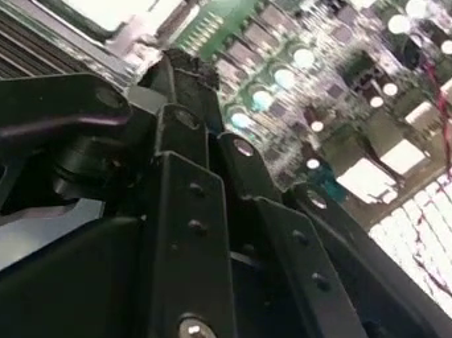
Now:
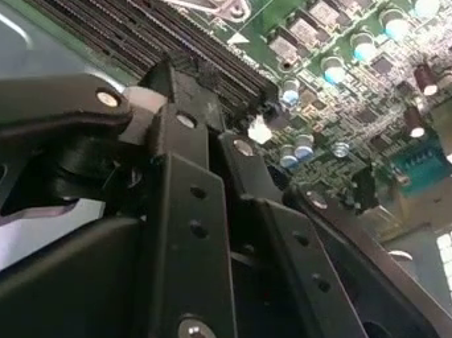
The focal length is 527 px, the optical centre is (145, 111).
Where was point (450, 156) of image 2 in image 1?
[341, 181]
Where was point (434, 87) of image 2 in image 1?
[320, 124]
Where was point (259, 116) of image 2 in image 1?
hidden
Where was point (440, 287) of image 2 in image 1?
hidden
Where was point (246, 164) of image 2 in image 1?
on the gripper
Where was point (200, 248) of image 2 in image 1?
on the gripper
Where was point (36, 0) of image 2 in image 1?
out of view
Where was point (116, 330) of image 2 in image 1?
on the gripper
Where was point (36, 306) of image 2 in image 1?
on the gripper
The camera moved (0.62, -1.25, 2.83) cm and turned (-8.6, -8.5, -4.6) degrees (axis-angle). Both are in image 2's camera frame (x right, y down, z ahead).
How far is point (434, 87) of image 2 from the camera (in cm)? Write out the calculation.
In image 1: (320, 124)
Lens distortion: small
With the camera's turn undone = (320, 124) rotated by (8.6, 8.5, 4.6) degrees = (415, 61)
Shift in y = 61 − 87 = -26 px
Pixels from centre = 61 − 111 = -50 px
Depth = (focal length × move down − pixels from centre × move ahead) / shift = (527 × (-1.25) − (-50) × 2.83) / (-26) = (-658.75 − (-141.5)) / (-26) = -517.25 / (-26) = 19.9 cm
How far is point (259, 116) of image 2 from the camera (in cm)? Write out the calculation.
In image 1: hidden, so can't triangulate
Depth by eye ≈ 22.1 cm
